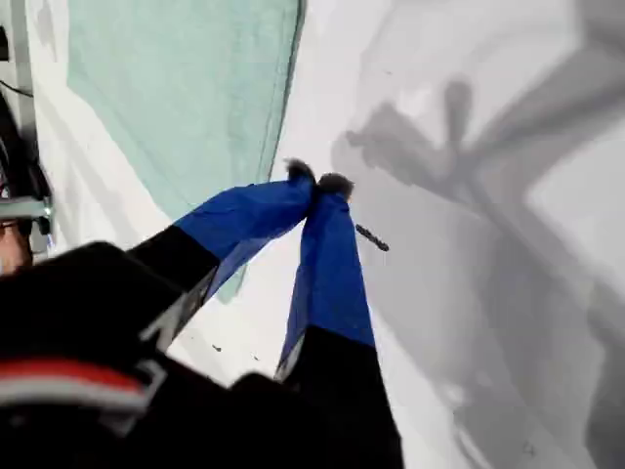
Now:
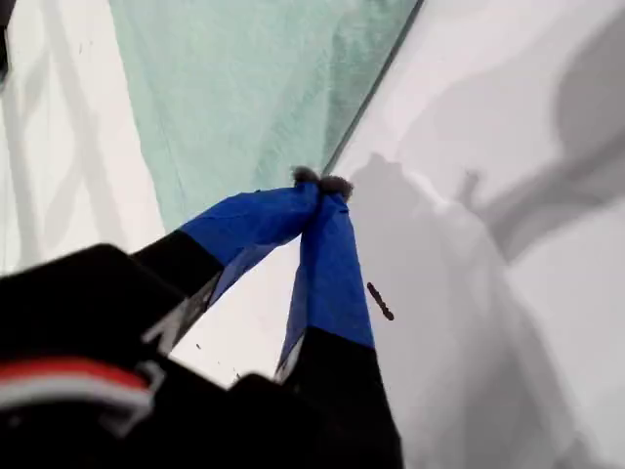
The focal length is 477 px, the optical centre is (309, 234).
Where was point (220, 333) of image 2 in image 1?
[250, 331]
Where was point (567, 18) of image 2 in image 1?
out of view
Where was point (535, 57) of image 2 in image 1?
out of view
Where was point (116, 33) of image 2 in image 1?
[100, 118]
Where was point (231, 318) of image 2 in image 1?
[252, 310]
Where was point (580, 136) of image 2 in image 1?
out of view
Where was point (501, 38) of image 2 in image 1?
out of view
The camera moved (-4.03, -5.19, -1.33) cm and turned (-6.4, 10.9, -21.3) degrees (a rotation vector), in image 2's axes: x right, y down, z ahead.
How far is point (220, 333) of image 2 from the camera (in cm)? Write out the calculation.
In image 1: (250, 331)
Lens distortion: small
Without the rotation = (250, 331) rotated by (6.4, -10.9, 21.3) degrees = (135, 235)
Shift in y = 235 - 333 = -98 px
Pixels from centre = 235 - 234 = 1 px
Depth = (focal length * move down - pixels from centre * move ahead) / shift = (477 * (-5.19) - 1 * (-1.33)) / (-98) = (-2475.63 - (-1.33)) / (-98) = -2474.3 / (-98) = 25.2 cm
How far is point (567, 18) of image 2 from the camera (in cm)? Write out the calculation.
In image 1: out of view, so can't triangulate
Estimated depth ~ 12.7 cm
